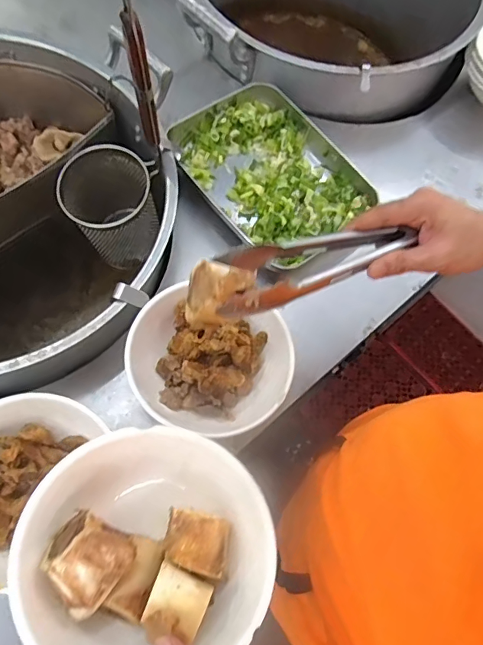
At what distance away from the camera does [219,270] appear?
1.286 ft

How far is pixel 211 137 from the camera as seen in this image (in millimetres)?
672

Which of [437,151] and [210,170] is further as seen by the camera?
[437,151]

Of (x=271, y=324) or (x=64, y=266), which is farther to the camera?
(x=64, y=266)

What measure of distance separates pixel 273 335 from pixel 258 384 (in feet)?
0.199

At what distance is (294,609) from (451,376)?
1249mm

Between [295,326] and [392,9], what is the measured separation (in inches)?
28.55

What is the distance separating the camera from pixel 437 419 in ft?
1.162

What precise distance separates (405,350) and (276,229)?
1073 millimetres

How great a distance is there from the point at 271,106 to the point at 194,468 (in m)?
0.543

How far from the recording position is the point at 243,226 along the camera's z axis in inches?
25.17

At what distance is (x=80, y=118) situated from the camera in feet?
2.411

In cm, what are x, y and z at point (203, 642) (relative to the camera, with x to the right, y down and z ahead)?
(-2.7, 22.9, 30.9)

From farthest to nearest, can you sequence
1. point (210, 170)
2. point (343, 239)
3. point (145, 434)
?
point (210, 170) > point (343, 239) > point (145, 434)

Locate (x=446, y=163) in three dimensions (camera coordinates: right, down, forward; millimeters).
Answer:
(310, -237, 737)

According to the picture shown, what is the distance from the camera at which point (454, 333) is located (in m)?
1.583

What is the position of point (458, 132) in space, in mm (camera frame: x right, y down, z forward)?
(340, -293, 770)

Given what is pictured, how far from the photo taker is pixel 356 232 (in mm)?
444

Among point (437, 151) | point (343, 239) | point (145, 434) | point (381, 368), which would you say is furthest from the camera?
point (381, 368)

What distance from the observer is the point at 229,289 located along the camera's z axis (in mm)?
382

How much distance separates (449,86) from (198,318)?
63.4cm

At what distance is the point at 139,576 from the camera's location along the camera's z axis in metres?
0.321

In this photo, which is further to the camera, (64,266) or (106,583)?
(64,266)
